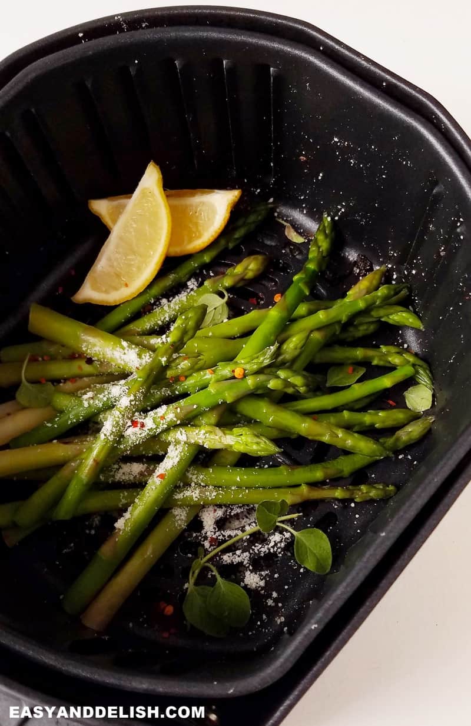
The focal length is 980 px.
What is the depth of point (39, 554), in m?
0.451
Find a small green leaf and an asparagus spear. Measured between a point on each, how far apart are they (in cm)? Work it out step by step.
Small green leaf: pixel (229, 603), depth ≈ 42.0 cm
Asparagus spear: pixel (142, 436), depth ≈ 43.5 cm
Difference across the image ≈ 8.1 cm
Depth difference = 43.5 − 42.0 = 1.5 cm
Distance = √(difference across the image² + depth difference²) = √(8.1² + 1.5²) = 8.2 cm
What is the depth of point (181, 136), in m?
0.478
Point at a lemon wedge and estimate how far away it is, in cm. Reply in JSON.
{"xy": [185, 216], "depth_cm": 48.2}
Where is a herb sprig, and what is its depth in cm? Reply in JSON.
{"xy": [231, 594], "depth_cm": 42.0}
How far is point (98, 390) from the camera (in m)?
0.448
